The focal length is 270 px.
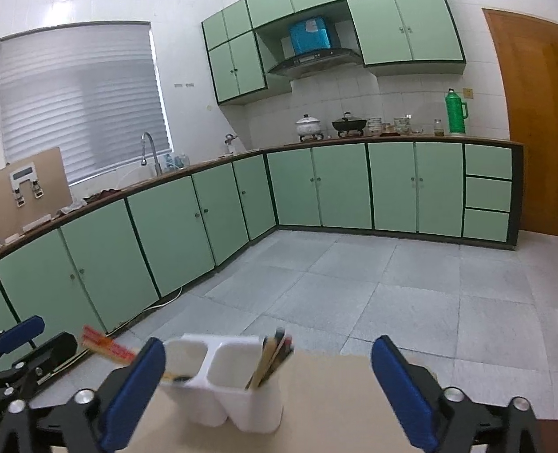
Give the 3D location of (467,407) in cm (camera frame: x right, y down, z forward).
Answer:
(6.2, 5.5, 5.7)

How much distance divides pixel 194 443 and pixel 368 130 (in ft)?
7.655

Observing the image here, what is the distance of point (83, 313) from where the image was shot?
1158 mm

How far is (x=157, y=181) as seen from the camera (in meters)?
1.565

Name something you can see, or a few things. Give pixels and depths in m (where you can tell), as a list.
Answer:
- holder [226,381]: 0.284 m
- brown stool [556,452]
- dark-tipped chopsticks [272,357]: 0.190 m

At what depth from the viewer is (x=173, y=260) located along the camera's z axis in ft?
5.499

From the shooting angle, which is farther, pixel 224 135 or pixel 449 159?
pixel 224 135

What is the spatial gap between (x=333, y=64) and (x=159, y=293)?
2.347 m

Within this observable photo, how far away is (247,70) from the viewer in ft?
7.595

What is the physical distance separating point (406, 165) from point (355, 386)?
1806 millimetres

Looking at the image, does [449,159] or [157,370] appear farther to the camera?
[449,159]

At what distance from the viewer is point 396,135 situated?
187.6cm

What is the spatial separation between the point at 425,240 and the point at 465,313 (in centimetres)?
90.8

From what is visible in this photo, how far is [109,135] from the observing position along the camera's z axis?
1.747m

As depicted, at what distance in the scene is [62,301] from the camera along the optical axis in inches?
41.76

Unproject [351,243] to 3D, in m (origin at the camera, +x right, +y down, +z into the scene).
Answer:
(0.567, 0.127, 2.086)

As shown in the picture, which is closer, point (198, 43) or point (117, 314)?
point (117, 314)

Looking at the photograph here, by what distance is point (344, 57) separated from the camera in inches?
74.94
